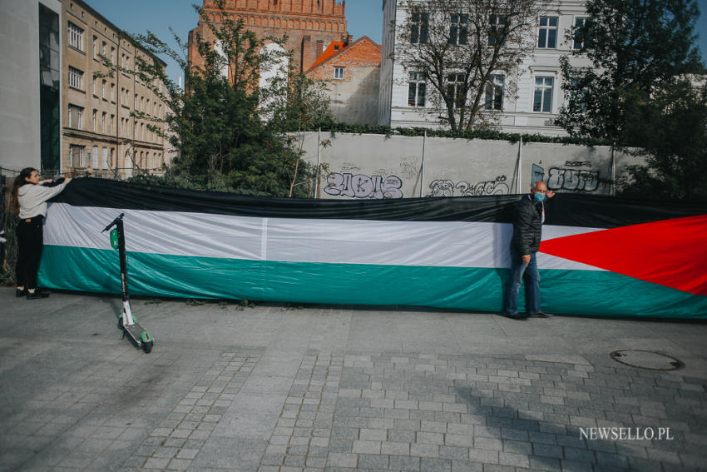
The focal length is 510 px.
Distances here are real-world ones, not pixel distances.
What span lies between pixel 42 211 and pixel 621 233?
8770mm

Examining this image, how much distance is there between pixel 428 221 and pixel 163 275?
13.3 ft

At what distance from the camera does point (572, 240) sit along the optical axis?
7.66m

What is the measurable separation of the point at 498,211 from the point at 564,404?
3.68 m

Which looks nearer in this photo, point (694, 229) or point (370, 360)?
point (370, 360)

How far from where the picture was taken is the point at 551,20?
34.8 meters

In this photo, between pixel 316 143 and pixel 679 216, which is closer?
pixel 679 216

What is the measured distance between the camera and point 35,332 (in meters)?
6.18

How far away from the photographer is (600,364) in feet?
18.3

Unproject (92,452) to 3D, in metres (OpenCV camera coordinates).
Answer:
(-1.84, 1.53, 3.64)

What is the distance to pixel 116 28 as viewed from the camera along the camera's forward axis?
52.9 meters

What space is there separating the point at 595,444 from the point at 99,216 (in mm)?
7309

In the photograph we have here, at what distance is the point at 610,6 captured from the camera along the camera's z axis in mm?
21531

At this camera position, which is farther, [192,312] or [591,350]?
[192,312]

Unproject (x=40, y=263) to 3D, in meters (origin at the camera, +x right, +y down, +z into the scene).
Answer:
(-4.89, 0.43, 8.05)

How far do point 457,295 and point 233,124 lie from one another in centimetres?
585

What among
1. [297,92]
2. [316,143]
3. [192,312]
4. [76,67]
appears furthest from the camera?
[76,67]

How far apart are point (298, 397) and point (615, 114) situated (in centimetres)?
2207

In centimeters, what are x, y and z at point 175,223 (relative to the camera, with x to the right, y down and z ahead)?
(-267, -19, 773)

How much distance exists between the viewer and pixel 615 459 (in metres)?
3.67

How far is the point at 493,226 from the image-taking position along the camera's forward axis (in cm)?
767

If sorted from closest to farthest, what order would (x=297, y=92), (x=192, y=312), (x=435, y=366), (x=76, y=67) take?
(x=435, y=366) < (x=192, y=312) < (x=297, y=92) < (x=76, y=67)

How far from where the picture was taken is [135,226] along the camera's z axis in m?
7.77
